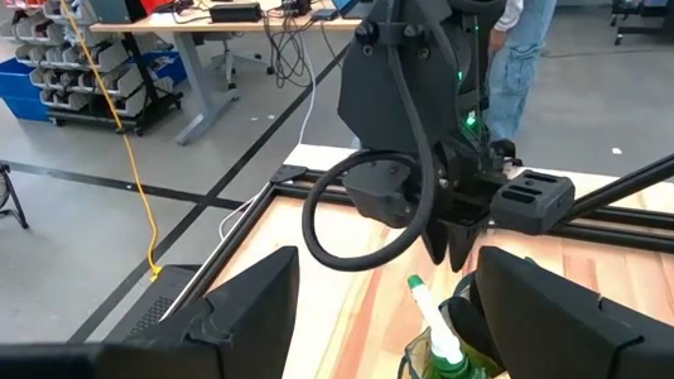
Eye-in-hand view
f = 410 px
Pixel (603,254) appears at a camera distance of 0.61 metres.
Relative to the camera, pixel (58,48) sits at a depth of 2.79 metres.
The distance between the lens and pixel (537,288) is 0.08 metres.
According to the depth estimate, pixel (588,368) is 0.06 metres from the camera.
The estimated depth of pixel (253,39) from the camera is 3.85 metres.
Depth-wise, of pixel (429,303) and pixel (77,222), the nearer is pixel (429,303).
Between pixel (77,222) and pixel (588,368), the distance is 2.64 metres.
